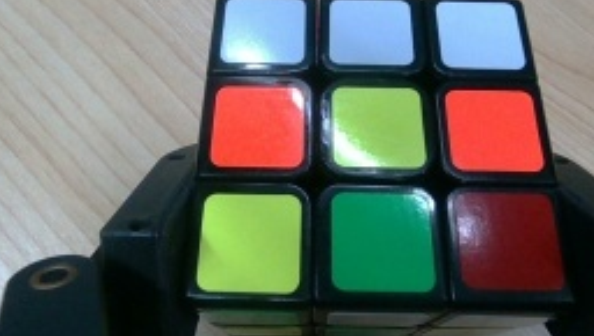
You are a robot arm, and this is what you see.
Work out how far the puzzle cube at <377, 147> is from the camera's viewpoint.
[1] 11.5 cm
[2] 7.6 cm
[2]
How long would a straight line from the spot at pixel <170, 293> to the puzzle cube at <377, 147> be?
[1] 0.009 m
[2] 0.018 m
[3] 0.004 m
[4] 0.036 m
[4]
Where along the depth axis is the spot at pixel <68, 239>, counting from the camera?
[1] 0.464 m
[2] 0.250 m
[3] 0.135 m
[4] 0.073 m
[3]
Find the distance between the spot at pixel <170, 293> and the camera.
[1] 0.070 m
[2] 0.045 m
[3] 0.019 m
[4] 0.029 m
[1]
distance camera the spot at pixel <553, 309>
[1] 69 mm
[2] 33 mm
[1]
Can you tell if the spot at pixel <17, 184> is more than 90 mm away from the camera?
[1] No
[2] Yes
[2]
